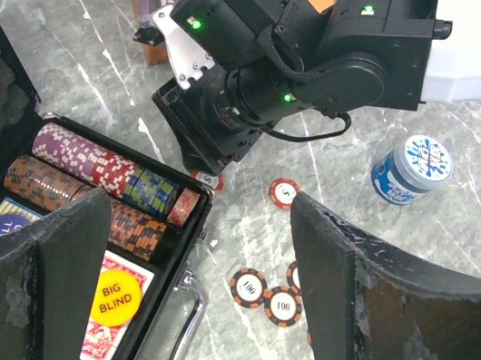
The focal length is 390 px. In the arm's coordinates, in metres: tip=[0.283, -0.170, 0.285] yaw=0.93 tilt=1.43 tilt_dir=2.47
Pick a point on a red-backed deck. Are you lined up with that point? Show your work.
Red-backed deck: pixel (105, 337)
Where the gripper would land if it went straight down: (156, 305)
Error right in the picture ~ -0.041 m
Error up in the picture ~ -0.028 m
Picture right, in the arm's axes = (cos(yaw), sin(yaw)) = (cos(0.93), sin(0.93)) = (0.598, 0.802)
Picture up, in the arm's axes = (-sin(yaw), cos(yaw)) = (-0.802, 0.598)
Move = error right * picture right + error up * picture up = -0.041 * (0.598, 0.802) + (-0.028) * (-0.802, 0.598) = (-0.002, -0.050) m
Goal = tip + move = (0.283, -0.170) + (-0.002, -0.050) = (0.281, -0.220) m
Distance to move = sqrt((-0.002)**2 + (-0.050)**2) = 0.050 m
Lined up (within 0.02 m)? 0.050 >= 0.02, so no
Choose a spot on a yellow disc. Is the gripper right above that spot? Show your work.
Yellow disc: pixel (116, 297)
Where the gripper would land if it went straight down: (156, 305)
Error right in the picture ~ -0.037 m
Error up in the picture ~ 0.004 m
Picture right, in the arm's axes = (cos(yaw), sin(yaw)) = (cos(0.93), sin(0.93)) = (0.598, 0.802)
Picture up, in the arm's axes = (-sin(yaw), cos(yaw)) = (-0.802, 0.598)
Move = error right * picture right + error up * picture up = -0.037 * (0.598, 0.802) + 0.004 * (-0.802, 0.598) = (-0.025, -0.027) m
Goal = tip + move = (0.283, -0.170) + (-0.025, -0.027) = (0.258, -0.197) m
Distance to move = sqrt((-0.025)**2 + (-0.027)**2) = 0.037 m
Lined up (within 0.02 m)? 0.037 >= 0.02, so no
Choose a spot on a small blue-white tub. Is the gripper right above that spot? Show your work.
Small blue-white tub: pixel (411, 170)
Where the gripper would land if it went straight down: (156, 305)
Error right in the picture ~ 0.269 m
Error up in the picture ~ 0.148 m
Picture right, in the arm's axes = (cos(yaw), sin(yaw)) = (cos(0.93), sin(0.93)) = (0.598, 0.802)
Picture up, in the arm's axes = (-sin(yaw), cos(yaw)) = (-0.802, 0.598)
Move = error right * picture right + error up * picture up = 0.269 * (0.598, 0.802) + 0.148 * (-0.802, 0.598) = (0.042, 0.304) m
Goal = tip + move = (0.283, -0.170) + (0.042, 0.304) = (0.325, 0.134) m
Distance to move = sqrt(0.042**2 + 0.304**2) = 0.307 m
Lined up (within 0.02 m)? 0.307 >= 0.02, so no
